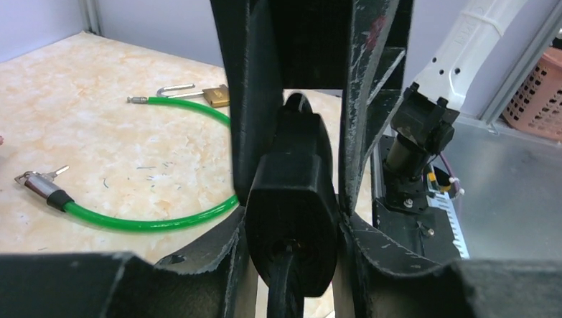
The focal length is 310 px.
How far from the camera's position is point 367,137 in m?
0.133

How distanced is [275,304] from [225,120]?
1.622 feet

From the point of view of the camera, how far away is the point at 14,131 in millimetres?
463

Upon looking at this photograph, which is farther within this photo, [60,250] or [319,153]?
[60,250]

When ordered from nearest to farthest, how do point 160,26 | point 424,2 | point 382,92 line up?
1. point 382,92
2. point 424,2
3. point 160,26

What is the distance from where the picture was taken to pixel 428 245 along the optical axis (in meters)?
0.410

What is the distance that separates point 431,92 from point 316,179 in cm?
39.0

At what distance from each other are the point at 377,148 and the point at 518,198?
0.263 m

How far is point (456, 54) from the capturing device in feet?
1.289

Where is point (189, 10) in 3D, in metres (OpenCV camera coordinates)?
(-0.217, -0.352, 0.742)

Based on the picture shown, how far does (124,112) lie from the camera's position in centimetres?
53.9

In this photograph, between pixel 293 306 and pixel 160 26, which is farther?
pixel 160 26

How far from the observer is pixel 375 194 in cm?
47.8

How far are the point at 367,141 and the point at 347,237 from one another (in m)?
0.053

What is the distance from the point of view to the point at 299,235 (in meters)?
0.101

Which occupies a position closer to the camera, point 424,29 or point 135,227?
point 135,227

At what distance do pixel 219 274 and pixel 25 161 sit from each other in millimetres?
482

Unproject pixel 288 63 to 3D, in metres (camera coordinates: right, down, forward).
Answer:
(0.004, -0.048, 0.157)

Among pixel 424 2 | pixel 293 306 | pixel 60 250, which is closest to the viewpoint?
pixel 293 306

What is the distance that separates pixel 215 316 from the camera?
0.063 metres

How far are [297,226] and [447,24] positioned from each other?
714mm

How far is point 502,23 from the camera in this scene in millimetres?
366

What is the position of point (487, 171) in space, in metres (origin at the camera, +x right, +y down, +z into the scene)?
(0.400, 0.025, 0.578)
